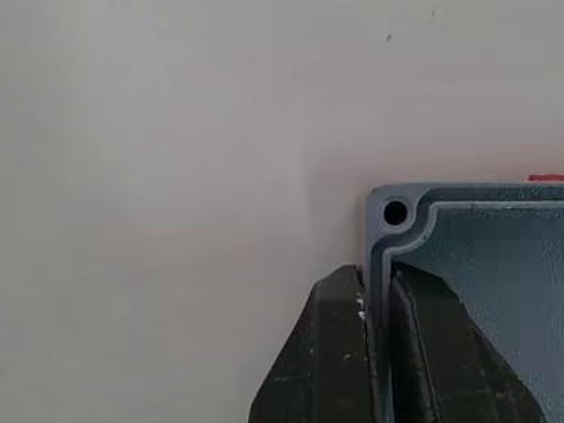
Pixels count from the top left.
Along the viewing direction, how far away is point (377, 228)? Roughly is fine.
approx. 9 cm
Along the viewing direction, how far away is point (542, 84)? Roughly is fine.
approx. 10 cm
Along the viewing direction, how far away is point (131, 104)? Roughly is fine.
approx. 10 cm
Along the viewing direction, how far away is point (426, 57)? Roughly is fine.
approx. 10 cm
